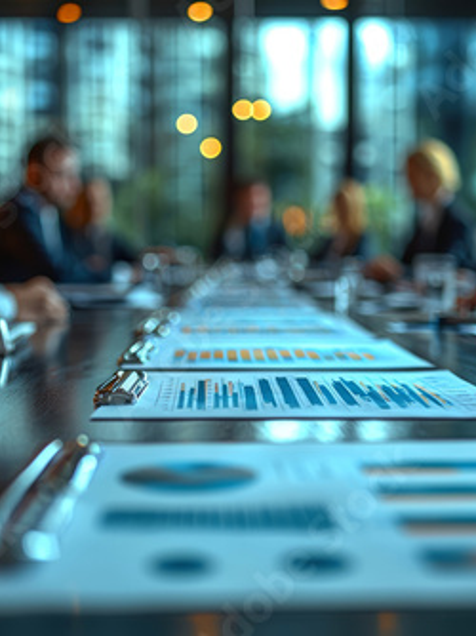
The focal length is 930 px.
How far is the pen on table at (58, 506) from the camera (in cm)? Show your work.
Opposite edges: (81, 435), (28, 560)
Actual size ≈ 8.1 cm
Size in pixels = sqrt((81 - 28)^2 + (560 - 435)^2) = 136 px
Distance = focal length * actual size / size in pixels = 930 * 8.1 / 136 = 55.4 cm
